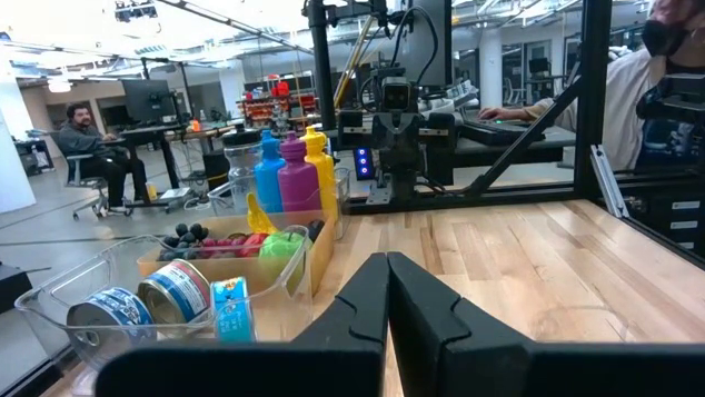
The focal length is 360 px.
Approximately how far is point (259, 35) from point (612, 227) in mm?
5244

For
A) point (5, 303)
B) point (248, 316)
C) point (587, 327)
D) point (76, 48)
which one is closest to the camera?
point (248, 316)

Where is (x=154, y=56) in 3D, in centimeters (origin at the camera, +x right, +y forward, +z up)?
(-280.0, 507.3, 200.8)

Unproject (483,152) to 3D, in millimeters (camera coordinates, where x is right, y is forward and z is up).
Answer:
(373, 1026, 130)

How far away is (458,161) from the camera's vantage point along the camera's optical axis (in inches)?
41.75

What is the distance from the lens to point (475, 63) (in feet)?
14.815

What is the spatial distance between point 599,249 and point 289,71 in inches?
207.04

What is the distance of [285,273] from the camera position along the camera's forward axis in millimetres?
343

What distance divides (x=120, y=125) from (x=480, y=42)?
4566 millimetres

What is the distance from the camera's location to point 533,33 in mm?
4412

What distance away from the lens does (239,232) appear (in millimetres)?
650

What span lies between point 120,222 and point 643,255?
4.668 metres

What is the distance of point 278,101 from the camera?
15.990 ft

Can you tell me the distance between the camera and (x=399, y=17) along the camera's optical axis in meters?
1.145

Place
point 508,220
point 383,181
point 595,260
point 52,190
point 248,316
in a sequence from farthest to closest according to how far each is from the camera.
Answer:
point 52,190 > point 383,181 > point 508,220 > point 595,260 > point 248,316

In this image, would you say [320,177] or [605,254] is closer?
[605,254]

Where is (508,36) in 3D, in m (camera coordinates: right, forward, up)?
(1.933, 4.427, 2.007)

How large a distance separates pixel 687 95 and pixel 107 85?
6.450 m

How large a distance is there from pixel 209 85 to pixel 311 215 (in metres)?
5.291

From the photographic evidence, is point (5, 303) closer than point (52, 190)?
Yes

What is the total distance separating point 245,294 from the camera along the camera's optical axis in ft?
1.143

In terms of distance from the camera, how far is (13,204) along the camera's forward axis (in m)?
4.837

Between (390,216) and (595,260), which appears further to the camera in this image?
(390,216)
